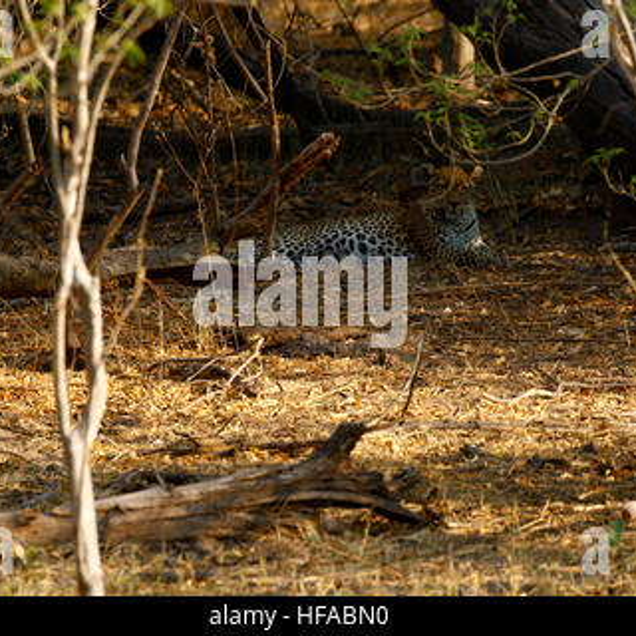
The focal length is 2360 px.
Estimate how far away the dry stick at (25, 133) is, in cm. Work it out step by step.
Endpoints: (19, 94), (33, 164)
True size ≈ 34.8 cm
Apparent size = √((33 − 19)² + (164 − 94)²) = 71 px
Depth = focal length × true size ÷ apparent size = 2360 × 34.8 ÷ 71 = 1156.7 cm
